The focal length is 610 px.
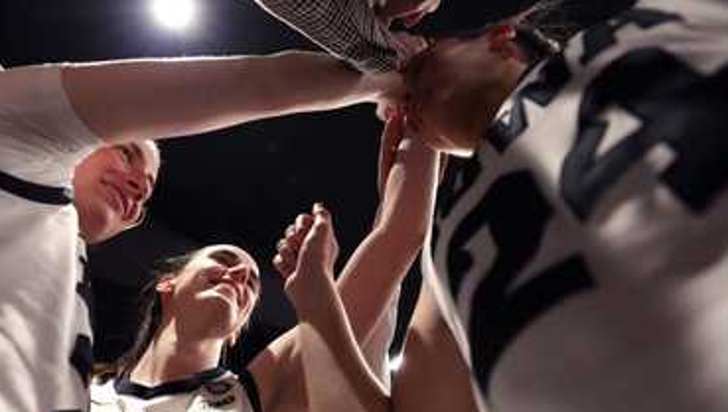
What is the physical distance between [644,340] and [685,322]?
0.03 m

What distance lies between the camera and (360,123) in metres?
3.15

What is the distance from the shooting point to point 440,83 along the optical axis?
95cm

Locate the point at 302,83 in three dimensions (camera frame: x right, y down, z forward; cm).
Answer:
(-9, -18, 89)

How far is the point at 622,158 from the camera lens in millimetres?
502

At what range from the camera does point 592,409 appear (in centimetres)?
45

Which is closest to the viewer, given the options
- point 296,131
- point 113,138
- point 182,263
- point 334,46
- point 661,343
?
point 661,343

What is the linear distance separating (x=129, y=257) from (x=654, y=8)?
3.87 metres

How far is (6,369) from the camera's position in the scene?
0.60 metres

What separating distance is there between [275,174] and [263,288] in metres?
1.16

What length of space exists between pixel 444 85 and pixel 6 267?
0.64m

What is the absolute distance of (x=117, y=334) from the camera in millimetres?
4339

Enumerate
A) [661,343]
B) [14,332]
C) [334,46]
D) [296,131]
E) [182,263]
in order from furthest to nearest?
[296,131]
[182,263]
[334,46]
[14,332]
[661,343]

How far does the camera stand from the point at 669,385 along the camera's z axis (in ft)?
1.34

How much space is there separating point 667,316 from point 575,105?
0.23 meters

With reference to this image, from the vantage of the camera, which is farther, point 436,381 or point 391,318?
point 391,318

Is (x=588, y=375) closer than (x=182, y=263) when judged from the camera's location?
Yes

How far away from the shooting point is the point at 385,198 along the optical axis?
1.35m

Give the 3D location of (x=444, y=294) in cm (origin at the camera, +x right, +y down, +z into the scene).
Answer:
(9, 10, 70)

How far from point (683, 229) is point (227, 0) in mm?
2392

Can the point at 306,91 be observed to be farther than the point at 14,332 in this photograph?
Yes

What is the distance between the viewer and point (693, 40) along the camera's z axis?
0.54 m

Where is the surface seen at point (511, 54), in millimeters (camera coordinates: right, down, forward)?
(230, -238, 963)
